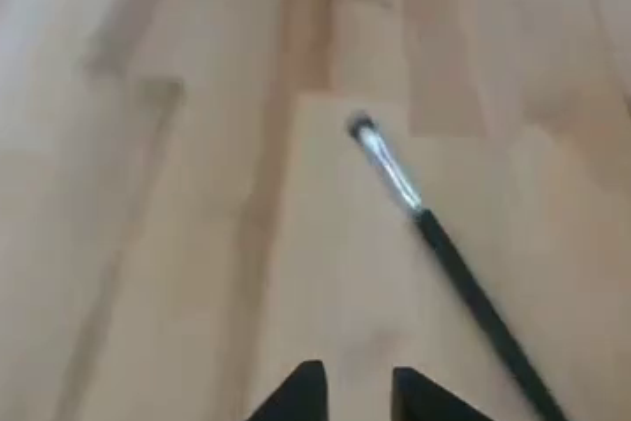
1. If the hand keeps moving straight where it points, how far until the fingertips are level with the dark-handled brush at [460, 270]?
For the fingertips to be even with the dark-handled brush at [460, 270], the arm must advance 0.071 m.
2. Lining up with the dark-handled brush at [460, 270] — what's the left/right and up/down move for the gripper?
Getting the TCP in line with the dark-handled brush at [460, 270] takes 0.035 m to the right and 0.001 m up.
